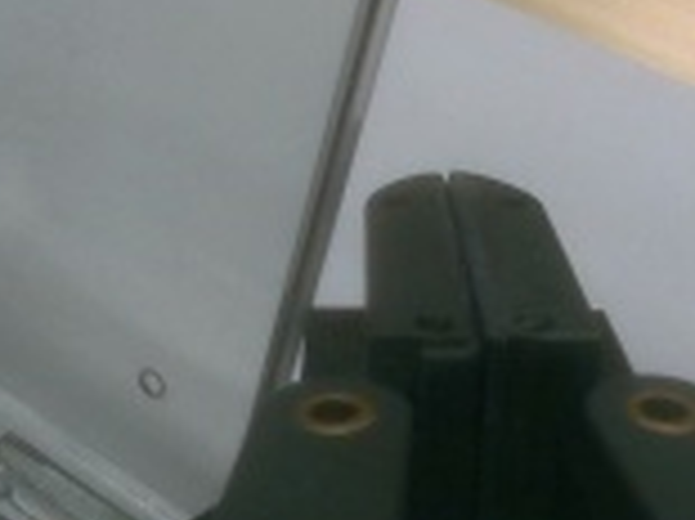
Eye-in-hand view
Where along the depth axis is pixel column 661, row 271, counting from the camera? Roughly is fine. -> around 7 inches
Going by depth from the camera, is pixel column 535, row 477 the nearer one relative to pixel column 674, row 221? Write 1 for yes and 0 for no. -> 1
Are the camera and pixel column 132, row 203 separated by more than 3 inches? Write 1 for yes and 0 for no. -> 1
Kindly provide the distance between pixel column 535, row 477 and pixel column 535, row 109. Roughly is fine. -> around 6 inches
